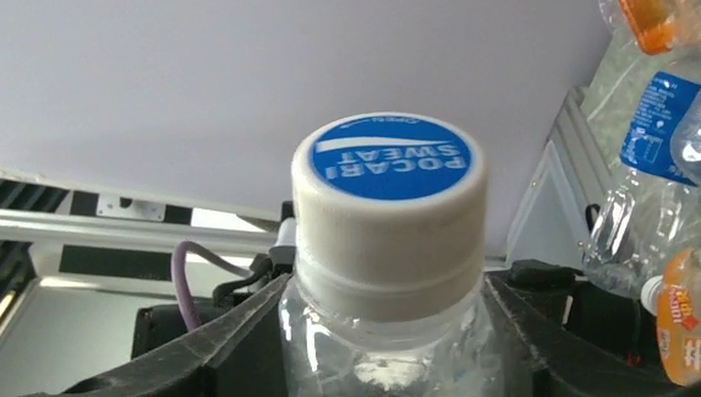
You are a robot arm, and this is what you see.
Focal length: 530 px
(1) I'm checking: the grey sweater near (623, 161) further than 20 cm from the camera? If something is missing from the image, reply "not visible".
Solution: not visible
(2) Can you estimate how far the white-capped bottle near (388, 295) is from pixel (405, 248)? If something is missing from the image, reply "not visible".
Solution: Straight-line distance, pixel (405, 248) to the white-capped bottle near (388, 295): 1.0 cm.
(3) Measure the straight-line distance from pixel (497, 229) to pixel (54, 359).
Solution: Pixel (497, 229) and pixel (54, 359) sit about 282.2 cm from each other.
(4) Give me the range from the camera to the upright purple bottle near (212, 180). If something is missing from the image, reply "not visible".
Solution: not visible
